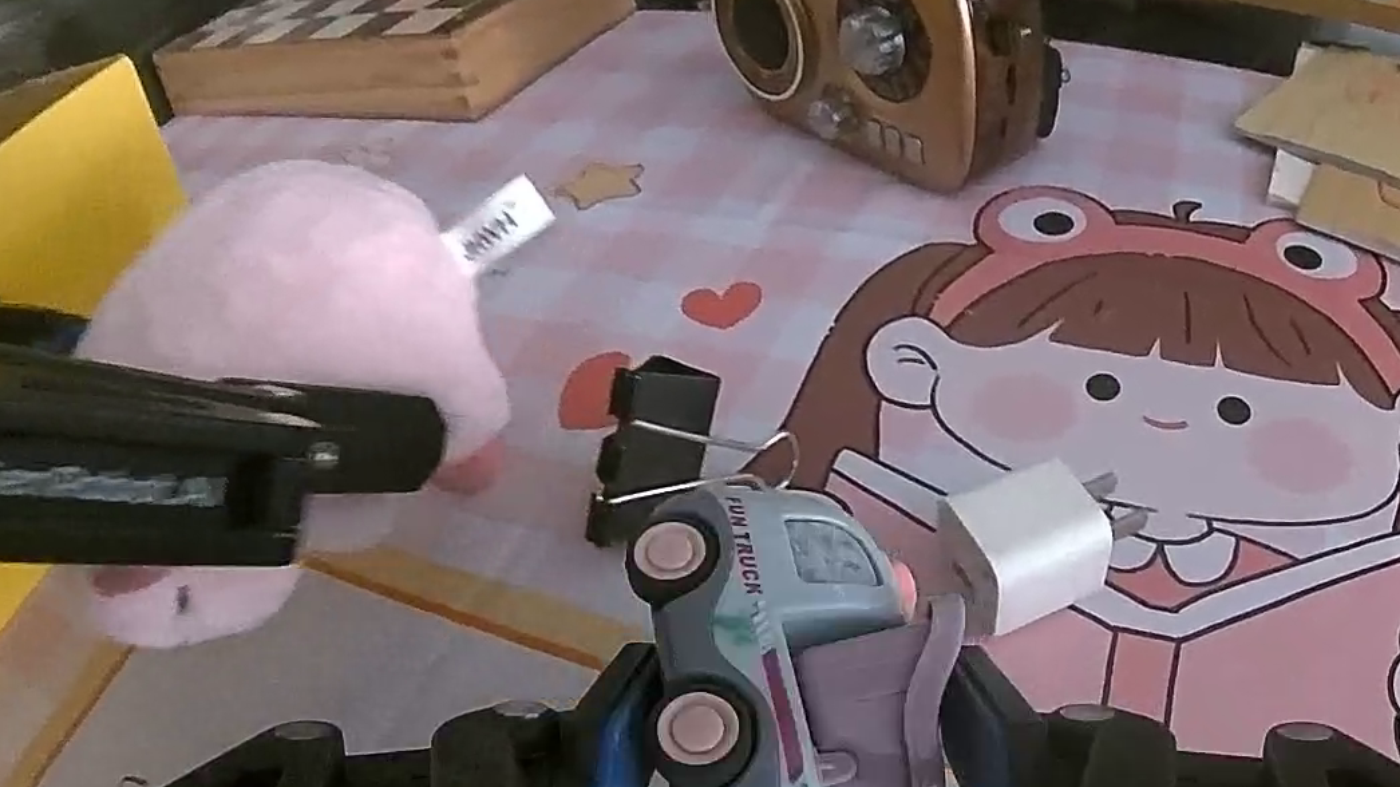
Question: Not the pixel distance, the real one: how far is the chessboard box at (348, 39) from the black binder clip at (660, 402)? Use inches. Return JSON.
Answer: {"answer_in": 13.4}

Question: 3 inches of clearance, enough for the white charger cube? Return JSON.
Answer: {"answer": true}

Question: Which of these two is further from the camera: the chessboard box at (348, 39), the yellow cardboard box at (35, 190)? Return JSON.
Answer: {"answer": "chessboard box"}

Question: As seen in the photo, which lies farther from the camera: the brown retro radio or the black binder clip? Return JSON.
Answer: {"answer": "brown retro radio"}

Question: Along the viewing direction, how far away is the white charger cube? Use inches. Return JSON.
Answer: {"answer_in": 7.8}

